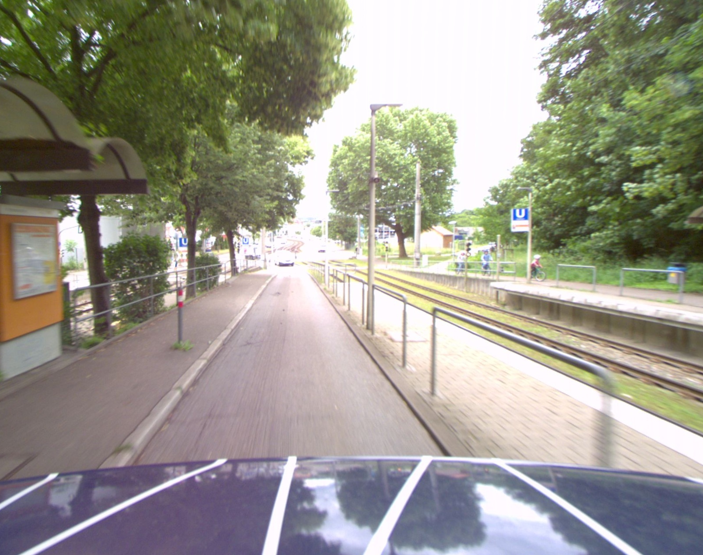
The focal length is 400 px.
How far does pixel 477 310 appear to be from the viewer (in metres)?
19.5

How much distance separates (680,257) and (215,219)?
2093cm

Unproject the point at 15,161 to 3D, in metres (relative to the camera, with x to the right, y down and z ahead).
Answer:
(-3.03, -1.04, 3.14)

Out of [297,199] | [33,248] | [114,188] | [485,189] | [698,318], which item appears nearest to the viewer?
[33,248]

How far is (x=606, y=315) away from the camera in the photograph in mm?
12899

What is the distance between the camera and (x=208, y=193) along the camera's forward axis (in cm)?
1316

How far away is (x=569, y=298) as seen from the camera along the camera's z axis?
1576 centimetres

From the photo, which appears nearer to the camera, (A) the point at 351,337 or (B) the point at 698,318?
(A) the point at 351,337

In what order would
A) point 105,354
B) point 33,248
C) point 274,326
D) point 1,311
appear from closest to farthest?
point 1,311 < point 33,248 < point 105,354 < point 274,326

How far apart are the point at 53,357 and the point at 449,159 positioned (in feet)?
180

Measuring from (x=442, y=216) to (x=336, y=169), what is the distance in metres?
15.7

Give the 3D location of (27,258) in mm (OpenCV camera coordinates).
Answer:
(-3733, -213, 4072)

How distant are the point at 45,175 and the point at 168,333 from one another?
4.78 m

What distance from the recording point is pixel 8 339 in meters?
3.85

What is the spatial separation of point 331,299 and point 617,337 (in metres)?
8.80

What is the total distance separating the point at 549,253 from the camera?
28.1 meters

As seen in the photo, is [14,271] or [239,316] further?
[239,316]

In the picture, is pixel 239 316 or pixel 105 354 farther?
pixel 239 316

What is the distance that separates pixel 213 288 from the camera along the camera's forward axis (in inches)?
661

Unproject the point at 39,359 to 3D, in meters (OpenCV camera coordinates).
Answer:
(-3.87, 1.02, 4.45)

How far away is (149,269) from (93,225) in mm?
2439

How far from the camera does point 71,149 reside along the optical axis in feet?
10.8

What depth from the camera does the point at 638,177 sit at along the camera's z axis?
18781 mm
